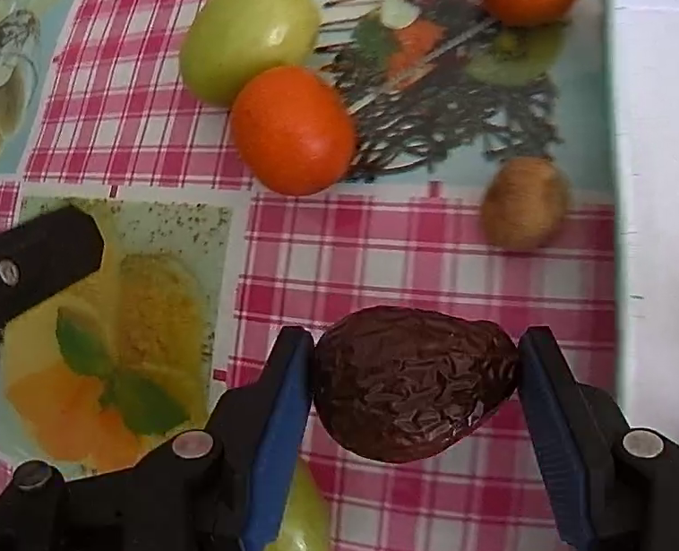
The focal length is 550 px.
The depth of the wrinkled dark brown date at pixel (417, 386) is 10.7 cm.
From the viewpoint of this photo, the green fruit at pixel (250, 31) is 15.6 cm away.
Along the camera's viewing axis, the brown kiwi-like fruit at pixel (524, 202) is 13.6 cm out.
From where the picture was taken, pixel (521, 85) is about 16.2 cm away.
Given pixel (382, 533) and pixel (164, 228), the farther one from the lens is pixel (164, 228).
Pixel (164, 228) and the green fruit at pixel (250, 31) are 7.8 cm apart.
